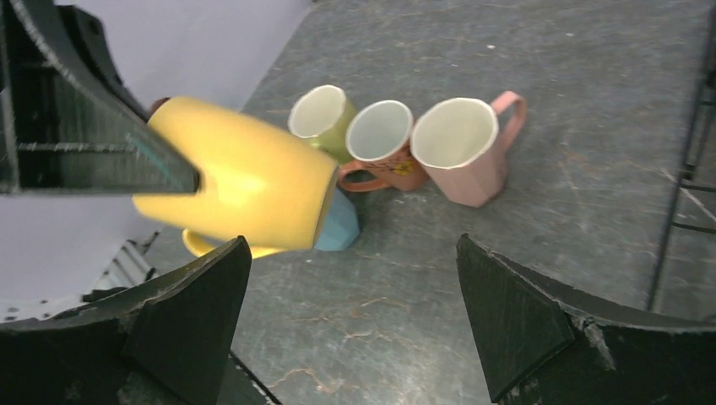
Input: A rope from the camera is just long enough to reach the yellow-handled mug at [259, 200]. Would it reach the peach-handled mug at [461, 145] too?
Output: no
Input: If the image were wrongly displayed as its mirror image, which way would one look from the peach-handled mug at [461, 145] to find the yellow-handled mug at [259, 200], left or right?
Output: right
Input: If you walked around to the far side and faced the camera, would the peach-handled mug at [461, 145] be on your right or left relative to the yellow-handled mug at [259, 200]?
Output: left
